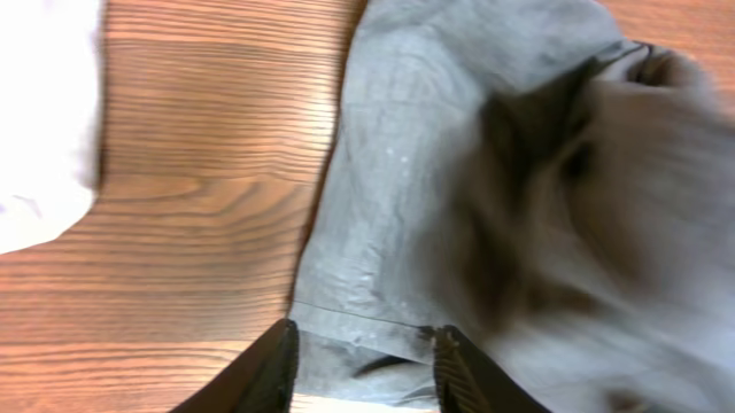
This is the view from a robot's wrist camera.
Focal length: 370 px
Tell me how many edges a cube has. A cube has 12 edges.
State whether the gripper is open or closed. The gripper is open.
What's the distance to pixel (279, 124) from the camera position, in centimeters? 25.6
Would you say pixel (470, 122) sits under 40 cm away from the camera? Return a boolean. True
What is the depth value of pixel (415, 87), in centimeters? 26.6
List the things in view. Grey fabric, a wooden surface, a white object at the left edge and two dark gripper fingers.
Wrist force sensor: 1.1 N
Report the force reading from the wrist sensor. The wrist force sensor reads 1.1 N.
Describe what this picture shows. A grey piece of fabric lies partly bunched up on a wooden surface, with something white at the left edge and dark gripper fingers at the bottom.
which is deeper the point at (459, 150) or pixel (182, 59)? point at (459, 150)
